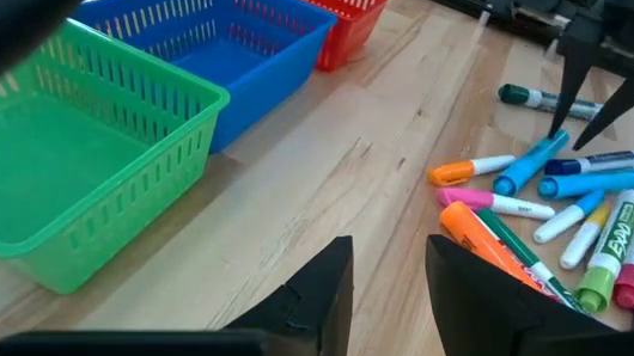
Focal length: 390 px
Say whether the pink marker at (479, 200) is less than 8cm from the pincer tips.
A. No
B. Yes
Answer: A
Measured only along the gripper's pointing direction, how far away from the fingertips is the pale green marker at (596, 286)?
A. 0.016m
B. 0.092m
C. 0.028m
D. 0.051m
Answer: B
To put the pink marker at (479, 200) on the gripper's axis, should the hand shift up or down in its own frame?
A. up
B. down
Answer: B
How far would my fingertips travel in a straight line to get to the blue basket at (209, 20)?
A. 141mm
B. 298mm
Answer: B
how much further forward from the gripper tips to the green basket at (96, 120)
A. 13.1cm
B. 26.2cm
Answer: A
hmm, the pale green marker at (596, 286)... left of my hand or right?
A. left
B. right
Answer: B
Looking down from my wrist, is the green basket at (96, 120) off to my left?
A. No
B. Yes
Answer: B
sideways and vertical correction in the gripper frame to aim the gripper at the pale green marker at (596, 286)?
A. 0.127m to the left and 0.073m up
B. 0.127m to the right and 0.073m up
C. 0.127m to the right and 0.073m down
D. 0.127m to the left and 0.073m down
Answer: C
